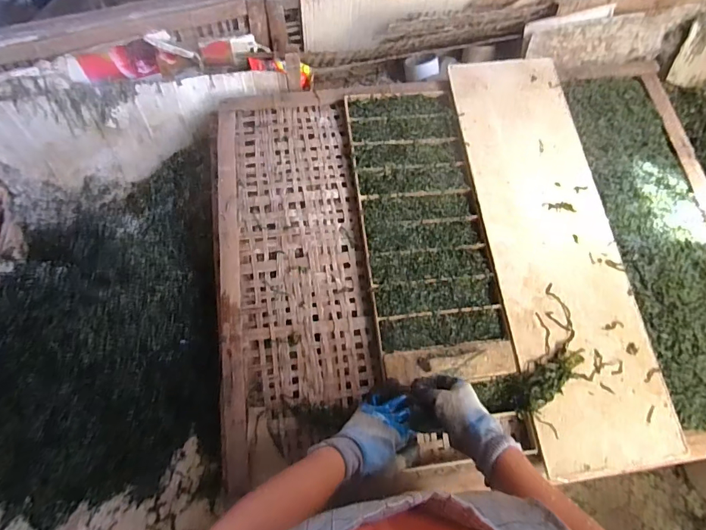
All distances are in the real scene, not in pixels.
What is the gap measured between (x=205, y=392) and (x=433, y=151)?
2.099 feet

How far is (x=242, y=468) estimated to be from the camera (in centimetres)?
62.5

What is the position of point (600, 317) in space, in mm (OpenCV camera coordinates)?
(437, 92, 723)

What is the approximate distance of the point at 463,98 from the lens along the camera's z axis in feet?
2.79

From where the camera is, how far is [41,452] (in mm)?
624

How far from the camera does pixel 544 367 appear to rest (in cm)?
68.7

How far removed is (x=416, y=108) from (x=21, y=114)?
83.2 cm

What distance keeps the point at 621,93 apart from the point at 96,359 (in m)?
1.15

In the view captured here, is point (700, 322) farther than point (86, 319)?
Yes

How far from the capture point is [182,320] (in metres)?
0.74

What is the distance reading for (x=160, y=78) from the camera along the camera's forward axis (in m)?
0.86

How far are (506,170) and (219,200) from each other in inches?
22.11

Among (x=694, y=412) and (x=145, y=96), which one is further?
(x=145, y=96)

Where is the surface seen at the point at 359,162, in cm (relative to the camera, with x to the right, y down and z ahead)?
(1.2, -20.4, 81.0)

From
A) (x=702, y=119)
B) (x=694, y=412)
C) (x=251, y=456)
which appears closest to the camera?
(x=251, y=456)

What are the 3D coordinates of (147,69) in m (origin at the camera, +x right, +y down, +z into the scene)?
(-0.456, -0.434, 0.907)

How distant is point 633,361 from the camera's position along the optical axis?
0.70 meters

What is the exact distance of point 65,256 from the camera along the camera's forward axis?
2.612 ft

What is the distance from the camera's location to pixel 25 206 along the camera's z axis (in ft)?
3.10

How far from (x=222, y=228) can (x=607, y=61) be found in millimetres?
985

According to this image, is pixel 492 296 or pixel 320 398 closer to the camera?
pixel 320 398

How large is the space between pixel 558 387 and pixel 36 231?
1.13 metres

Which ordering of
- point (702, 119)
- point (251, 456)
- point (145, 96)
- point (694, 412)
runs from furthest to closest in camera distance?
point (702, 119) > point (145, 96) > point (694, 412) > point (251, 456)
